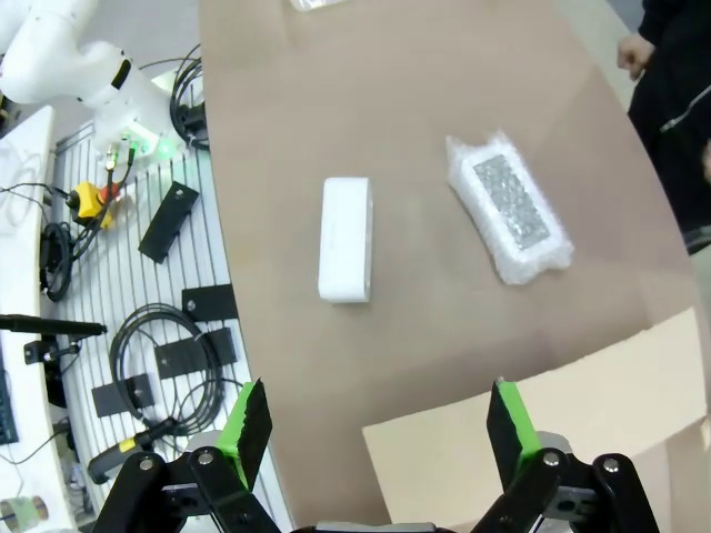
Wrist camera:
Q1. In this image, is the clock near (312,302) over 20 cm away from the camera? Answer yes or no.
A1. Clock not visible

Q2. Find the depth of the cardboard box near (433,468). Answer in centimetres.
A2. Around 31.5 cm

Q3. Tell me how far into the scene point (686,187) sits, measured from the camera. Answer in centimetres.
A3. Around 48.4 cm

